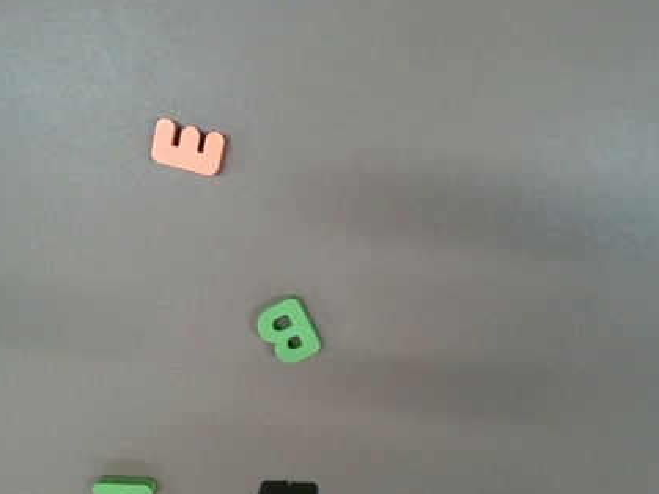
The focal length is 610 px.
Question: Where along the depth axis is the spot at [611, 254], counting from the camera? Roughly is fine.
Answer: About 32 centimeters

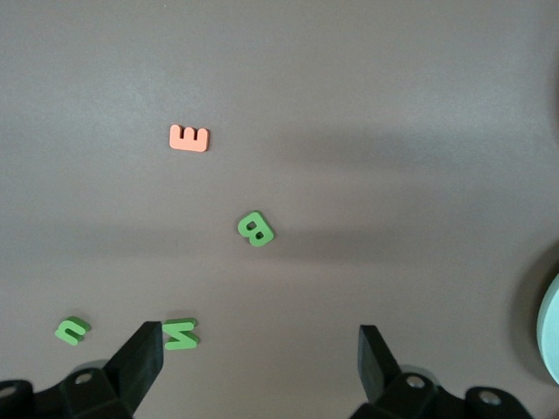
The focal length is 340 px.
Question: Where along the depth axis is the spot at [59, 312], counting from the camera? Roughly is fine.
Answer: About 34 centimeters

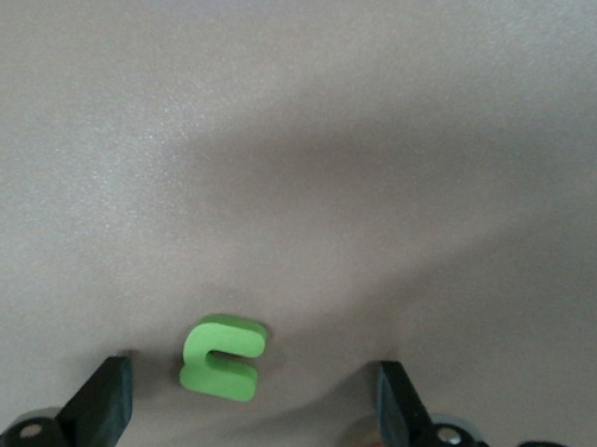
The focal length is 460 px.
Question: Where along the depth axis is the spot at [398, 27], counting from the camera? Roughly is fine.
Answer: About 14 centimeters

